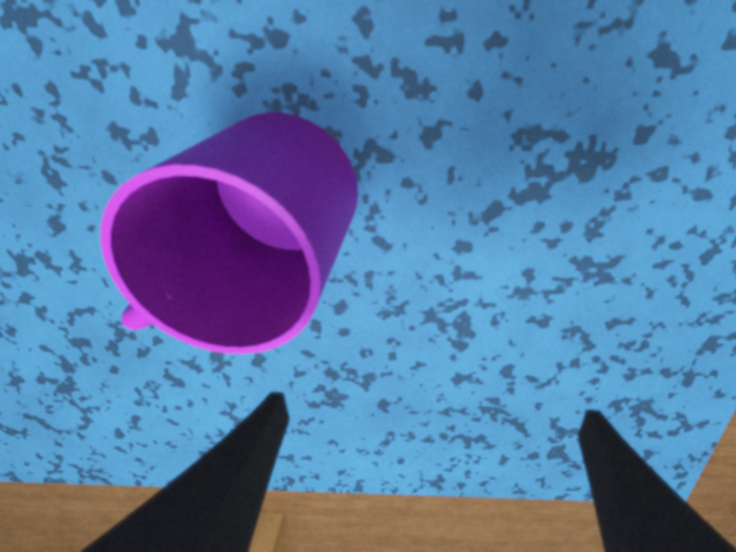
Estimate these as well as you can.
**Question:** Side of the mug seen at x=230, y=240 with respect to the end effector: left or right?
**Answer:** left

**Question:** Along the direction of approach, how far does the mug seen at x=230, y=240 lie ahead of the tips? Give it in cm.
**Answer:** 9.4

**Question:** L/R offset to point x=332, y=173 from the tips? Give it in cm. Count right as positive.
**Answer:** -4.4

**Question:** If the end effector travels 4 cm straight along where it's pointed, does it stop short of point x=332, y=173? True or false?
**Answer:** True

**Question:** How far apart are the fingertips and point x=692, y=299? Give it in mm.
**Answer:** 186

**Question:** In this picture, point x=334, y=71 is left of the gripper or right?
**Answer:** left

